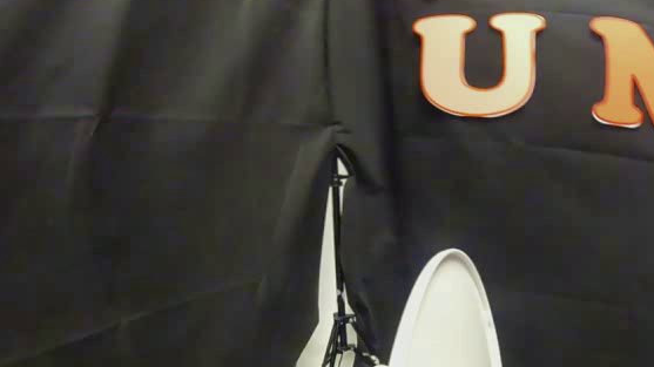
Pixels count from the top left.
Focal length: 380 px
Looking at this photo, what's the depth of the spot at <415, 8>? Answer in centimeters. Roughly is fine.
About 106 cm.
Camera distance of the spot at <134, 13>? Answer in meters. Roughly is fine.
About 0.64 m.
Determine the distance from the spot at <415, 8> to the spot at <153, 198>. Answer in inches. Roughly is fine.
About 37 in.
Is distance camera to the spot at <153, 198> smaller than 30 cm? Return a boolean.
False
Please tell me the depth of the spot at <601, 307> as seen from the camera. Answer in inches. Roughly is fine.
About 30 in.
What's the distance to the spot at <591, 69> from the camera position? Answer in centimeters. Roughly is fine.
About 77 cm.
